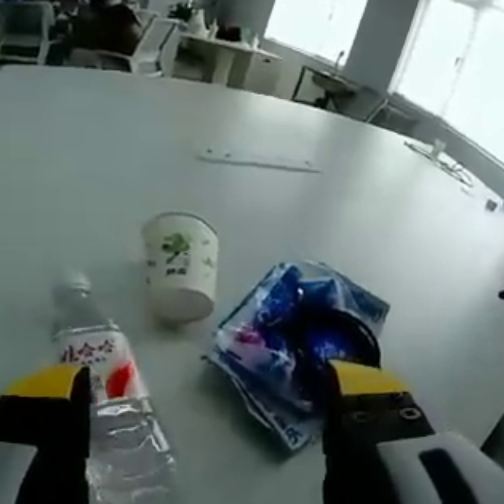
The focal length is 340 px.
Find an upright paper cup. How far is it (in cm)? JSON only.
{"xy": [180, 263], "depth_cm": 26.0}
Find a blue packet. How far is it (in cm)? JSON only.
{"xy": [296, 335], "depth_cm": 26.4}
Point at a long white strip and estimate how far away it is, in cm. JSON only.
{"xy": [258, 162], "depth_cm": 61.4}
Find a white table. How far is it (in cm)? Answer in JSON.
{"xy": [69, 162], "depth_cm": 44.5}
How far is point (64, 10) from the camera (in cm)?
243.9
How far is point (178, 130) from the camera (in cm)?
64.4
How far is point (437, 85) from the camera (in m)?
2.24
